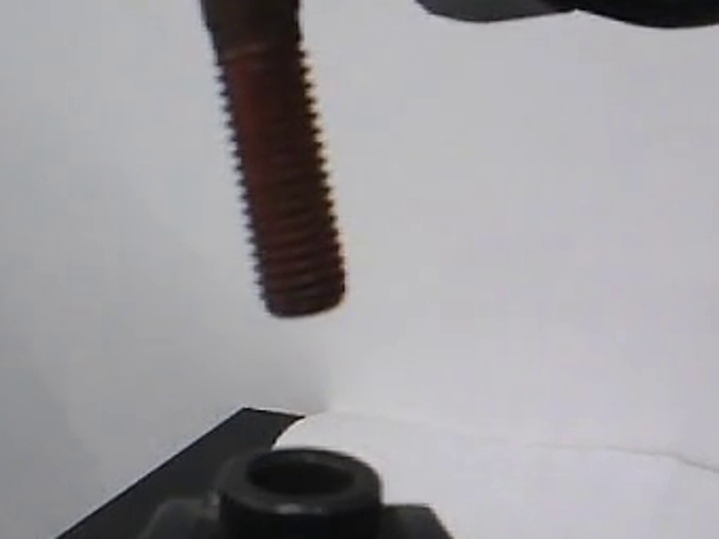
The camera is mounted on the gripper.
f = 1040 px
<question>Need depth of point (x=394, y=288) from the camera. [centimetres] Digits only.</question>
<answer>74.8</answer>
